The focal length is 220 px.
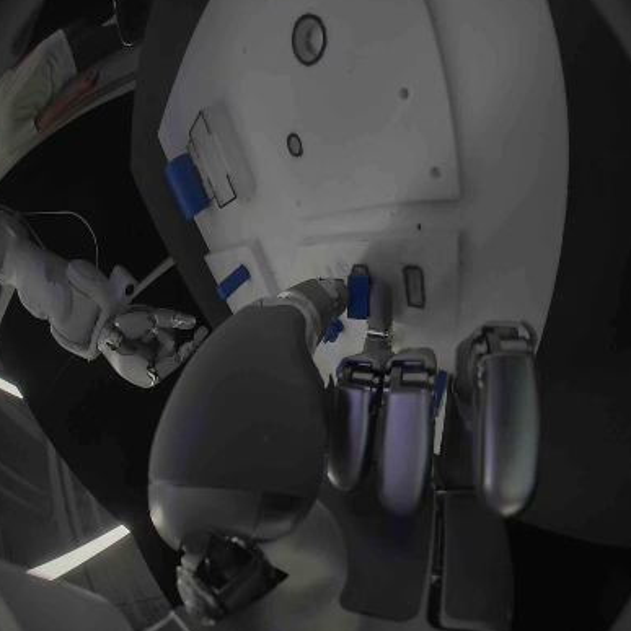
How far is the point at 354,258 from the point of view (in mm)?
140

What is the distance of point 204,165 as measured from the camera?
179 mm

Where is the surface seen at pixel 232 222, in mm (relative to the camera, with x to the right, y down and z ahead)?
(-92, -83, 228)

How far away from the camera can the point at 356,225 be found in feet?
0.444

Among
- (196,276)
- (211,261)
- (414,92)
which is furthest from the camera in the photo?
(196,276)

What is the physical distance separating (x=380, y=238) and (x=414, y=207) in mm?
24

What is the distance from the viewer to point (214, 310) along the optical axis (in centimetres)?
48.7

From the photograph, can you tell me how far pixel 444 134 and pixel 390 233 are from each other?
0.054m

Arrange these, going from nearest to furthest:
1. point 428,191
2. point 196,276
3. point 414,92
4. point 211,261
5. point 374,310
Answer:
point 414,92, point 428,191, point 374,310, point 211,261, point 196,276

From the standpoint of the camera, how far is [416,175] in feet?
0.289

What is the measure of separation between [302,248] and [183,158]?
168 mm

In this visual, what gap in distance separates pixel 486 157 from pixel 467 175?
1.2 cm

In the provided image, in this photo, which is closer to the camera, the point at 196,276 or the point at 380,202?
the point at 380,202

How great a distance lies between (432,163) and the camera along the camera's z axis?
8.1 centimetres

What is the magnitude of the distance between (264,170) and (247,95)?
49 millimetres

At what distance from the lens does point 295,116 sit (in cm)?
10.9

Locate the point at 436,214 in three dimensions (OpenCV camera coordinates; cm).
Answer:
(6.1, -4.2, 9.9)

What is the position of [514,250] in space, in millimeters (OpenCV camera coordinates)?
(95, -26, 78)

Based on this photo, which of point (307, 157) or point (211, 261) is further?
point (211, 261)

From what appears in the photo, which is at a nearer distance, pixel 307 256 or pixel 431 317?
pixel 431 317

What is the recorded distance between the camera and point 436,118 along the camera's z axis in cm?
6.9

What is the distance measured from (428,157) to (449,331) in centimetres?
8.0

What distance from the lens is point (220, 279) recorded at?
301mm
